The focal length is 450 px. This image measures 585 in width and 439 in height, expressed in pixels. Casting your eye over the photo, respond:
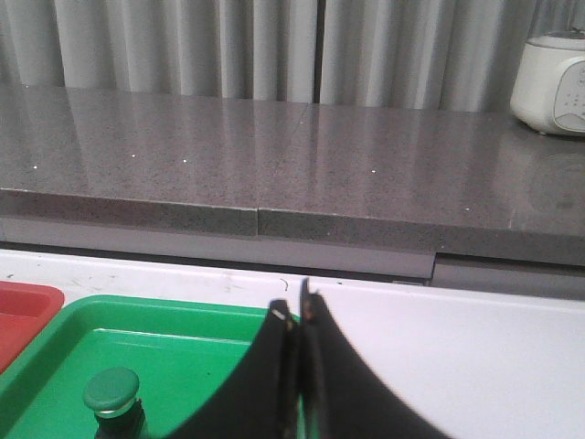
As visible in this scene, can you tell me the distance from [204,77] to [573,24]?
2.822 ft

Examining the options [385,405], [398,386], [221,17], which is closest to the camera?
[385,405]

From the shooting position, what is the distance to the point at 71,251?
2.132 feet

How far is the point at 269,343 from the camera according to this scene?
89mm

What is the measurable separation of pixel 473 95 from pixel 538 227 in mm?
651

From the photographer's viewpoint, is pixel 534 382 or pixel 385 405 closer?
pixel 385 405

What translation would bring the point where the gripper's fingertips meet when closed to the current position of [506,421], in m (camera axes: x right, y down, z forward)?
(0.187, 0.153, 0.280)

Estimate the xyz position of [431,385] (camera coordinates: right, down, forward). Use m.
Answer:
(0.135, 0.168, 0.432)

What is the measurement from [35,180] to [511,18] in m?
1.019

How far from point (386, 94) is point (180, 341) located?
2.794ft

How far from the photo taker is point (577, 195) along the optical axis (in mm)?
631

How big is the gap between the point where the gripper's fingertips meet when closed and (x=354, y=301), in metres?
0.447

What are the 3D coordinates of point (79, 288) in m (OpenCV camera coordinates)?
(-0.259, 0.098, 0.560)

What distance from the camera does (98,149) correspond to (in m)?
0.751

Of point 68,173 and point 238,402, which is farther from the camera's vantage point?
point 68,173

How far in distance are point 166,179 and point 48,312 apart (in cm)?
23.8

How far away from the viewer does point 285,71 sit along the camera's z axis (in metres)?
1.146

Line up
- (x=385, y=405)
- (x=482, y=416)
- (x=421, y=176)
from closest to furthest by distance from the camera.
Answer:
(x=385, y=405) < (x=482, y=416) < (x=421, y=176)

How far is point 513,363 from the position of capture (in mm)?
461

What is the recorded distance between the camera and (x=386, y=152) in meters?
0.791

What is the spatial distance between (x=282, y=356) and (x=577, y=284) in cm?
59.6

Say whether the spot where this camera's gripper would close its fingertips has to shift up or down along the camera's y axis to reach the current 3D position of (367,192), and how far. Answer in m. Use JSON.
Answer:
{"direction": "up", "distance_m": 0.054}

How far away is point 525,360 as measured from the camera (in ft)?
1.521

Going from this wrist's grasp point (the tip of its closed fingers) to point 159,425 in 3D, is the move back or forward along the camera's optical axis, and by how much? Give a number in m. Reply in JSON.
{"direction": "forward", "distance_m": 0.265}

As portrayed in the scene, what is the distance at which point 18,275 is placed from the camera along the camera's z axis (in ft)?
1.904

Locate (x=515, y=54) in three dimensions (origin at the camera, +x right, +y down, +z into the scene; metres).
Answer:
(0.526, -0.359, 1.056)

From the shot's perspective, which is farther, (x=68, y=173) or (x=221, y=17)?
(x=221, y=17)
